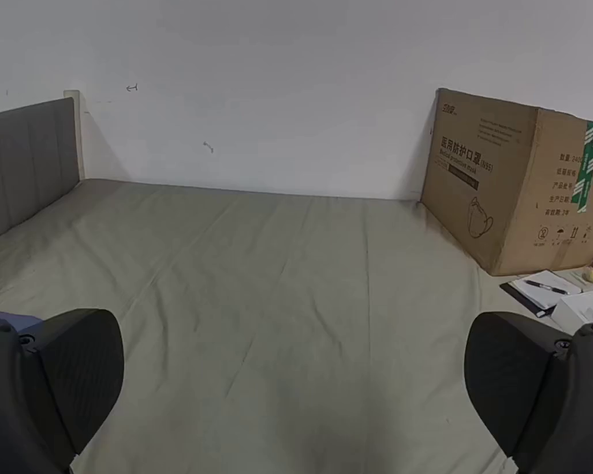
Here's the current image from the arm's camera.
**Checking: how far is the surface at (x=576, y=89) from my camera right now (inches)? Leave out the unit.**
46.0

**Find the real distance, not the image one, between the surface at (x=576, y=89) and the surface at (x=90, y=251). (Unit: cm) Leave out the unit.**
218.4

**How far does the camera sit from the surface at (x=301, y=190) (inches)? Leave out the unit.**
53.2

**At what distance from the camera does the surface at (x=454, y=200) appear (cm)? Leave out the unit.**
110.2

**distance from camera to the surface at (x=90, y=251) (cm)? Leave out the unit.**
78.4

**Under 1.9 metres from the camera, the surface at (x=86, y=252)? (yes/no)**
yes

